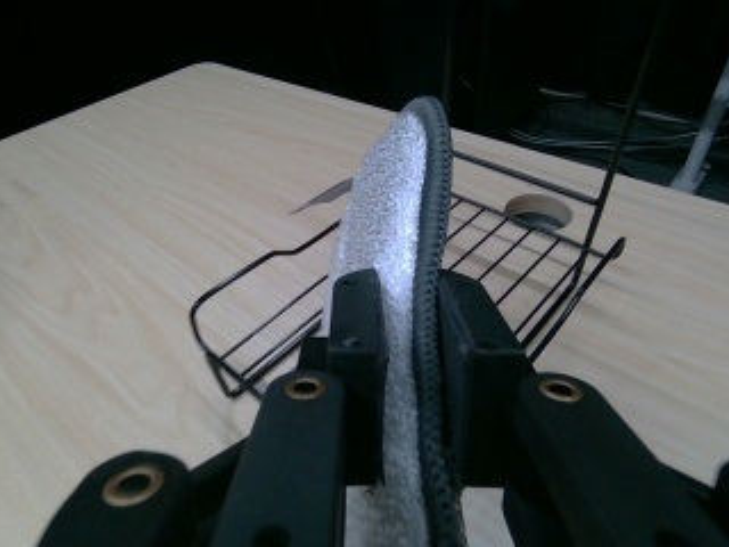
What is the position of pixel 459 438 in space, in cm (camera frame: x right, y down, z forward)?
(1.5, 2.7, 8.0)

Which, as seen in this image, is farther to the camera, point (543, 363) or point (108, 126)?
point (108, 126)

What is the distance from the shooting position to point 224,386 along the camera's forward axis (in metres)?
0.269

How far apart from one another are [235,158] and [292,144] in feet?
0.185

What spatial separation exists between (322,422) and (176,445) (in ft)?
0.726

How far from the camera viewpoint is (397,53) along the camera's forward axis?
1.393 meters

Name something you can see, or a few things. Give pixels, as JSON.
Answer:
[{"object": "wire rack", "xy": [525, 283]}]

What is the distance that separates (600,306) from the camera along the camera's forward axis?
0.299 m

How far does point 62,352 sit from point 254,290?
0.125 meters

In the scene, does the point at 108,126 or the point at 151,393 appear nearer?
the point at 151,393

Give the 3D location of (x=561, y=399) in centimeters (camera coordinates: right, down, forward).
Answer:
(2.7, 1.7, 6.8)

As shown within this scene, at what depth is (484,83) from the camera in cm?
143.9

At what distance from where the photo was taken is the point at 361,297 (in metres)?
0.093

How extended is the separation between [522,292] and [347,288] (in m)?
0.239

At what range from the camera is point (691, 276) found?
12.26 inches

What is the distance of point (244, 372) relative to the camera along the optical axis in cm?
28.2

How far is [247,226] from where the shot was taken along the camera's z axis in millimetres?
387
